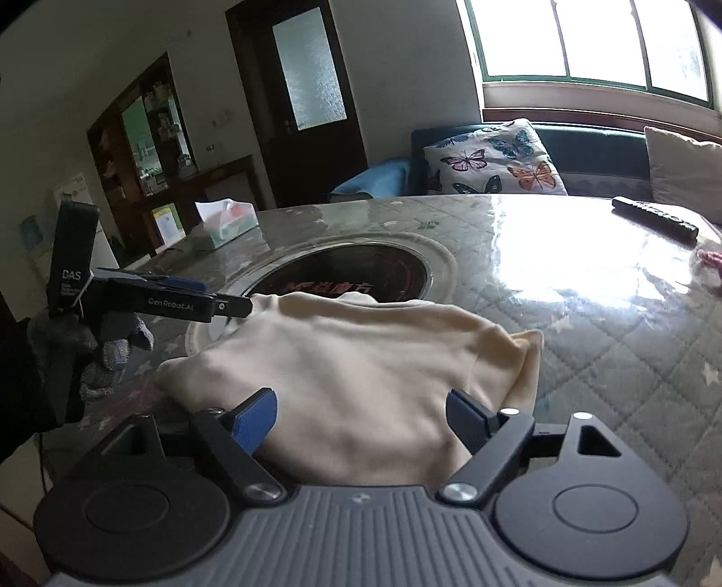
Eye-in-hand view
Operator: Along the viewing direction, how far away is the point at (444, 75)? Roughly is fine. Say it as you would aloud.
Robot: One hundred fifty-four centimetres
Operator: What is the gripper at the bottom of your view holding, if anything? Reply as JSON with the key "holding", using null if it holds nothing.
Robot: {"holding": null}
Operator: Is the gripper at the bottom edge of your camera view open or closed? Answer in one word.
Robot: Open
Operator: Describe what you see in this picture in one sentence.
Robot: A beige cloth lies on a shiny grey patterned table in front of a gripper with blue-tipped fingers, while a gloved hand at the left holds another black gripper at the cloth's edge, with a blue sofa, cushions, a door and a window behind.
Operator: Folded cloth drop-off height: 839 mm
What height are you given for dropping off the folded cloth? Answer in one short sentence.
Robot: The drop-off height for the folded cloth is 839 mm.
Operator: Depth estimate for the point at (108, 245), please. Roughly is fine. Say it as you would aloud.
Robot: Three hundred thirty-two centimetres
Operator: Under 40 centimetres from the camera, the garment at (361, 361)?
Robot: Yes
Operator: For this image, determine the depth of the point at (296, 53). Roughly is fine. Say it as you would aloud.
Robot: Two hundred one centimetres
